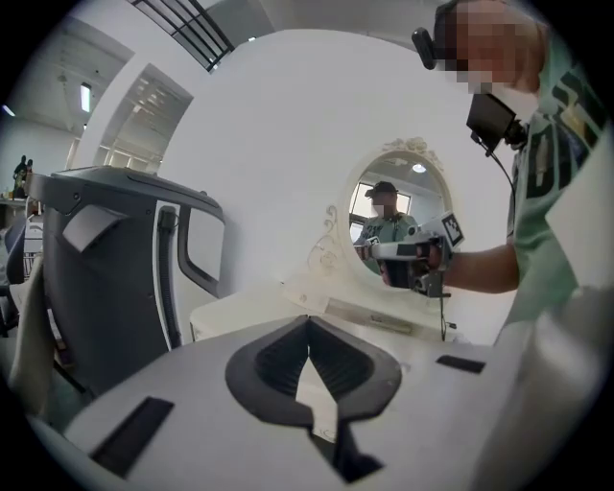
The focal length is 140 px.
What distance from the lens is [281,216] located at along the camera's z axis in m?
0.677

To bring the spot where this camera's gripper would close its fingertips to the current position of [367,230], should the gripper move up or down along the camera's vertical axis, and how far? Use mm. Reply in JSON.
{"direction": "up", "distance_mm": 117}

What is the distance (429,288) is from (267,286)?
0.585m

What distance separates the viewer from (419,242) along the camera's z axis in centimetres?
20.5

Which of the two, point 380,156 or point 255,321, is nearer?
point 255,321

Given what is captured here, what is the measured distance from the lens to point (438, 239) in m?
0.193

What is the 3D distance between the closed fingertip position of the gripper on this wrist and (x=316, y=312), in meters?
0.449

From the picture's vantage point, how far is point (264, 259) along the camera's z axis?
2.318 ft

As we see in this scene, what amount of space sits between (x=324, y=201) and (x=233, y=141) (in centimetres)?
77.7

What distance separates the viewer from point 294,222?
659 mm

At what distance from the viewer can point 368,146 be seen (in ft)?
1.835

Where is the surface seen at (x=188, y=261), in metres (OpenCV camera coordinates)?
(-0.395, 0.053, 0.404)

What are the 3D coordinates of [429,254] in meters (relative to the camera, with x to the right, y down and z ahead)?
(0.209, 0.016, 0.204)

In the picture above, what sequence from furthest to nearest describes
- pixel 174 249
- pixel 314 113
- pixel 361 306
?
pixel 314 113 > pixel 361 306 > pixel 174 249

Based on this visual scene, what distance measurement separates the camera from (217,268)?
58.7 centimetres

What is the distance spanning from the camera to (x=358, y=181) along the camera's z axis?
1.913 ft

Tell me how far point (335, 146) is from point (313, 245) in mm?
482

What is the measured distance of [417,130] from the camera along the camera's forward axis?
19.41 inches

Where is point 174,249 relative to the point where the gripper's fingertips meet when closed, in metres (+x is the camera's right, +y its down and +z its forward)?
(-0.405, -0.040, 0.234)

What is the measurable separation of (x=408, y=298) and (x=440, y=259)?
0.441 m

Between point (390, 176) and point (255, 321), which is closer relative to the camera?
point (255, 321)

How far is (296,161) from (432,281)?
70.9 cm

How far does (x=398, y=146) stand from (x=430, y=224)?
0.547 m

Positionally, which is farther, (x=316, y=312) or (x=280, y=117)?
(x=280, y=117)

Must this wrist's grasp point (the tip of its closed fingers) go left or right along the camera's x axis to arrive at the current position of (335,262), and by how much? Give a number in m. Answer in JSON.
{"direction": "right", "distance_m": 0.112}

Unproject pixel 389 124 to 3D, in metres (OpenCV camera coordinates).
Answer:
(0.406, -0.596, 0.527)

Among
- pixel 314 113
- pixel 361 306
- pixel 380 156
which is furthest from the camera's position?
pixel 314 113
